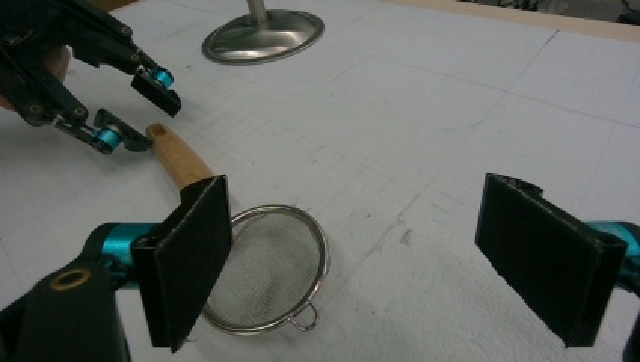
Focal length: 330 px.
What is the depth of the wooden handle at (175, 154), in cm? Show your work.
Actual size ≈ 2.0 cm
Edge pixels: (163, 164), (187, 145)
Size in the image = √((187 − 163)² + (164 − 145)²) = 31 px
Distance from the camera = focal length × actual size / size in the image = 330 × 2.0 / 31 = 21.3 cm
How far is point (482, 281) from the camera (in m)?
0.15
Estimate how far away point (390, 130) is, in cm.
24.1
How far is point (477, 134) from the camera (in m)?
0.23
